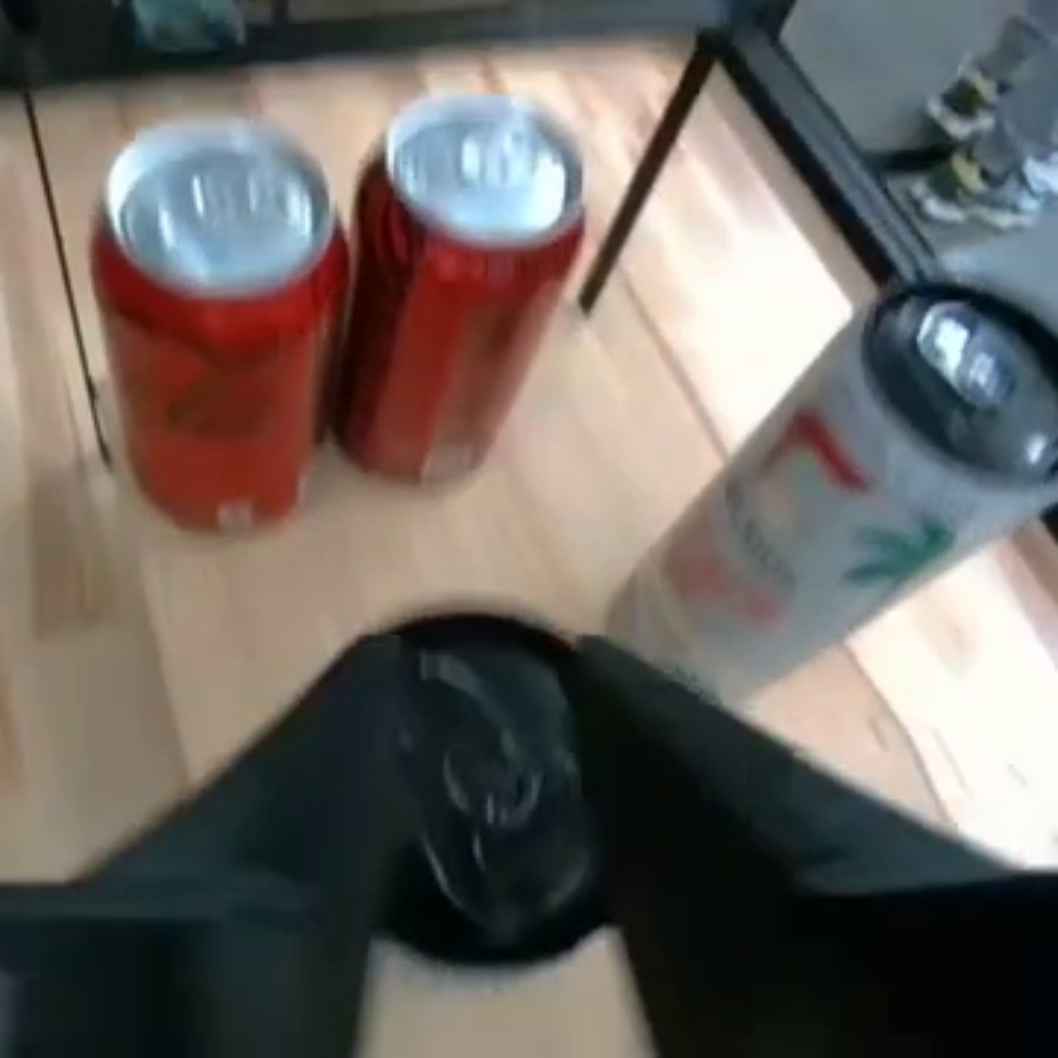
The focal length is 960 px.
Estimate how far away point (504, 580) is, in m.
0.332
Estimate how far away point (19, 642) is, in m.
0.340
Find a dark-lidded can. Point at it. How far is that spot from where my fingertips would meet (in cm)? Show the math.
Where the fingertips would meet: at (505, 684), depth ≈ 10.9 cm
Dark-lidded can: at (936, 427), depth ≈ 19.2 cm
Forward = object depth - fingertip depth = 19.2 - 10.9 = 8.3 cm
Right of the fingertips ≈ 9.5 cm
Down from the fingertips ≈ -3.7 cm
Straight-line distance = √(forward² + right² + down²) = √(8.3² + 9.5² + (-3.7)²) = 13.1 cm
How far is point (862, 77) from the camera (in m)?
2.006
